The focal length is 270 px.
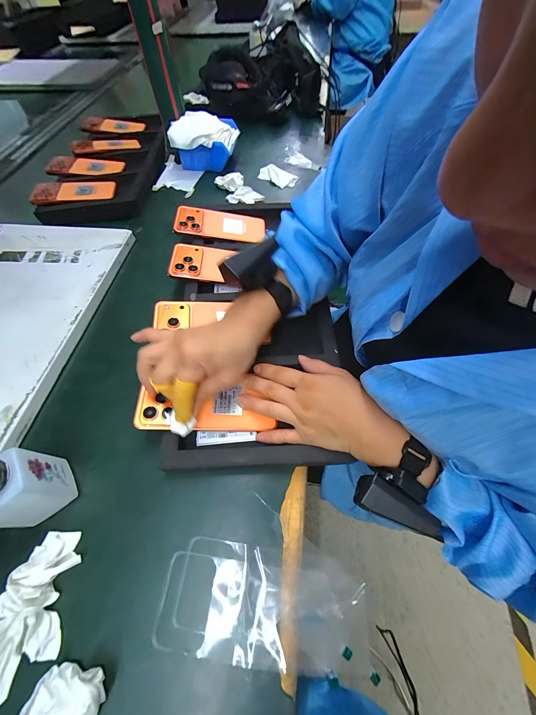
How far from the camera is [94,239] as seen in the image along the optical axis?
0.502 meters

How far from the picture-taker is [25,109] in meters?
1.035

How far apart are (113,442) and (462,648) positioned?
3.668 feet

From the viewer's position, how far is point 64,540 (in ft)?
0.925

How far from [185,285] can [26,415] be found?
0.270 meters

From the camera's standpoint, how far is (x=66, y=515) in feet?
0.975

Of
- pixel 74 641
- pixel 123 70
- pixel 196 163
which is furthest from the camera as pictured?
pixel 123 70

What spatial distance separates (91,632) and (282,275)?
0.399 meters

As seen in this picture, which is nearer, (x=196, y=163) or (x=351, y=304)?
(x=351, y=304)

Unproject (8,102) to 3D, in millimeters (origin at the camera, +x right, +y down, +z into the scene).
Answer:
(-929, -914, 973)

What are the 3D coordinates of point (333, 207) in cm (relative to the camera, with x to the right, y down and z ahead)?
(7.1, -16.2, 29.4)

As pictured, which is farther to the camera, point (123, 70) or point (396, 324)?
point (123, 70)

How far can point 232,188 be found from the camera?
2.019ft

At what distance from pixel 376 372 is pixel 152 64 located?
105.3cm

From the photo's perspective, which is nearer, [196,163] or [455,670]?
[196,163]

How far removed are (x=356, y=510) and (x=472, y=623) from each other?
2.322 feet

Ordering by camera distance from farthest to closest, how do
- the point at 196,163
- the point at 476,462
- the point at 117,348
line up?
the point at 196,163, the point at 117,348, the point at 476,462

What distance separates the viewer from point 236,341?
282mm

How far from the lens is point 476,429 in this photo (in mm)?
192

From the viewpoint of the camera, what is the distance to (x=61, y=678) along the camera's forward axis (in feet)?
0.733

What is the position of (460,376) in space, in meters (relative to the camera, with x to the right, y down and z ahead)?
(0.131, 0.013, 0.185)

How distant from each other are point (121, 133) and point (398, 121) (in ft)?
2.816

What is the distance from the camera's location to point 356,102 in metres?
1.681
